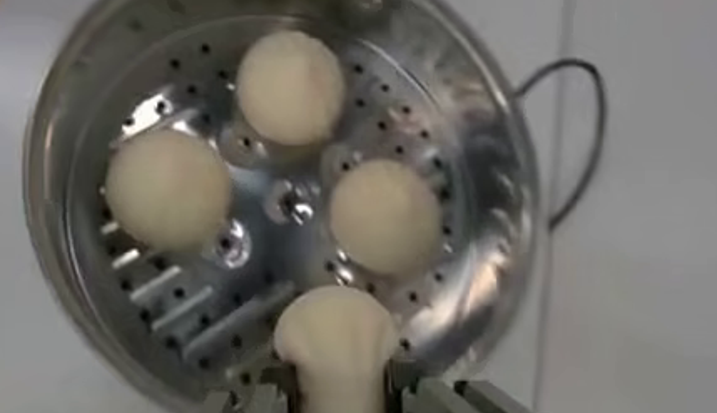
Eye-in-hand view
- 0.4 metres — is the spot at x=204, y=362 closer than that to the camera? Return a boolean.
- true
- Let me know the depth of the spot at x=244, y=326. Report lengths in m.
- 0.34 metres
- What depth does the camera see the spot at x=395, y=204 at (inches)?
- 13 inches
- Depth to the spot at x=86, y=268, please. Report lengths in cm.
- 32 centimetres
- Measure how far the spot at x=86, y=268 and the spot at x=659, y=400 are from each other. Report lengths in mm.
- 557 millimetres
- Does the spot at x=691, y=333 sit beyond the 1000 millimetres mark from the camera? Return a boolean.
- false
